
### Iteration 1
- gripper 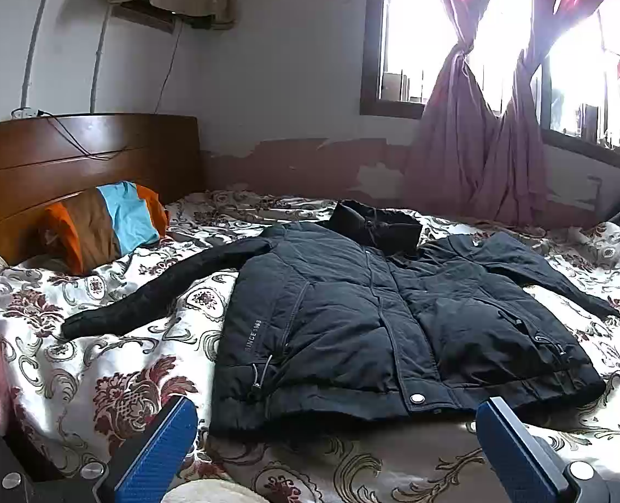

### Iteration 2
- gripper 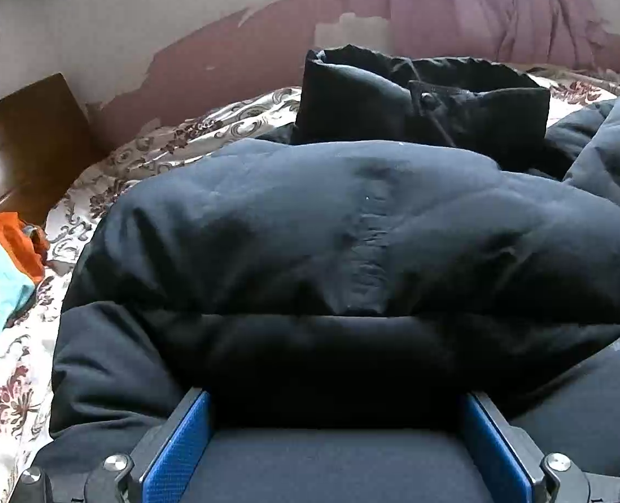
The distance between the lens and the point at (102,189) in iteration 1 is 101 cm.
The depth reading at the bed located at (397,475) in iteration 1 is 24 cm.
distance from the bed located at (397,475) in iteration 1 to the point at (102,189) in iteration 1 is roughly 120 cm
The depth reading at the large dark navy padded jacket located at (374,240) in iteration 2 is 10 cm.
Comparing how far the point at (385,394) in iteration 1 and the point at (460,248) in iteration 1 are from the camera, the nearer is the point at (385,394) in iteration 1.
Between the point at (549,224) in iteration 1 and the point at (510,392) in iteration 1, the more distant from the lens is the point at (549,224) in iteration 1.
